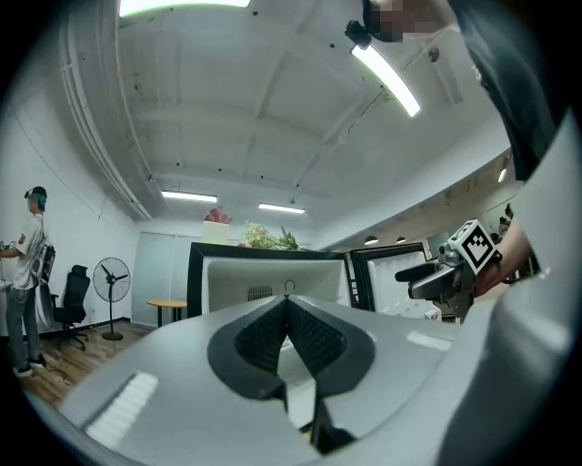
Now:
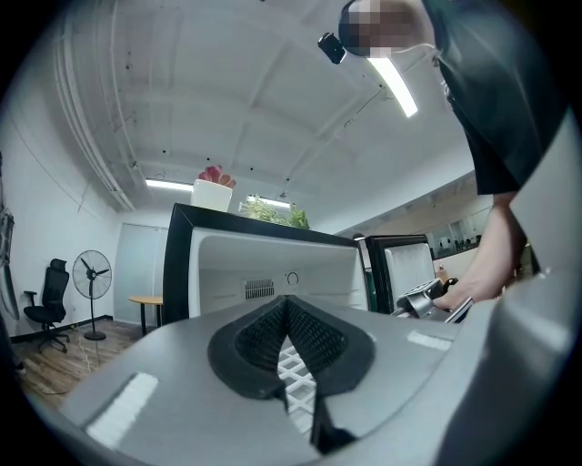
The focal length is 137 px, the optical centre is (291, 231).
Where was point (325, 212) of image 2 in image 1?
[336, 215]
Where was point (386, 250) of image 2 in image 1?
[370, 262]
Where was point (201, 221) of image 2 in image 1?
[209, 252]
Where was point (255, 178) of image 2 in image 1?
[265, 186]
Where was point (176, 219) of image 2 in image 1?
[194, 253]
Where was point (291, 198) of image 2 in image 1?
[301, 204]
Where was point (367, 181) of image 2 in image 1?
[377, 183]
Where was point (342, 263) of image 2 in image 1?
[329, 274]
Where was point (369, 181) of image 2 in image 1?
[379, 183]
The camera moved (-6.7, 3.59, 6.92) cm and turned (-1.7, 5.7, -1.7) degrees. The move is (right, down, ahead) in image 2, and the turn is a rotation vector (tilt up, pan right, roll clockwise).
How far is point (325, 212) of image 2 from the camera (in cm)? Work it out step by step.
In image 1: (336, 215)
Lens distortion: small
Without the rotation = (336, 215) rotated by (1.7, -5.7, 1.7) degrees = (322, 212)
Disparity in x = 322 - 325 = -3 px, too small to triangulate
Estimated depth ~ 455.0 cm
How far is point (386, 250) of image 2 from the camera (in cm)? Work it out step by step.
In image 1: (370, 262)
Lens distortion: too large to triangulate
Estimated depth ~ 33.2 cm
